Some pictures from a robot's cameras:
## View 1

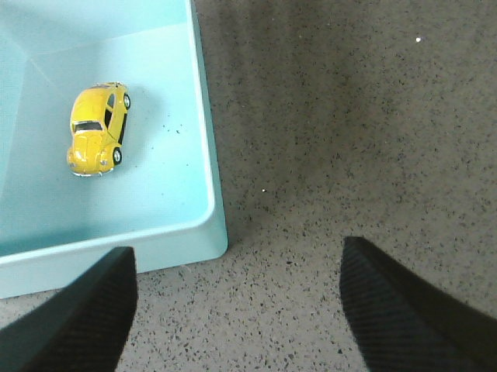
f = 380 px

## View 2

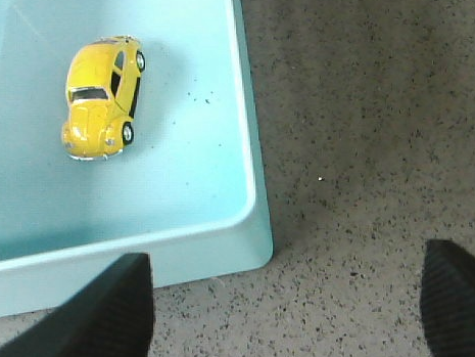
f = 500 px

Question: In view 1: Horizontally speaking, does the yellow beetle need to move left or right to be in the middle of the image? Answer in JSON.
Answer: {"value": "right"}

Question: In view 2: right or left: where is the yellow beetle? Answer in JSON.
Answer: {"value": "left"}

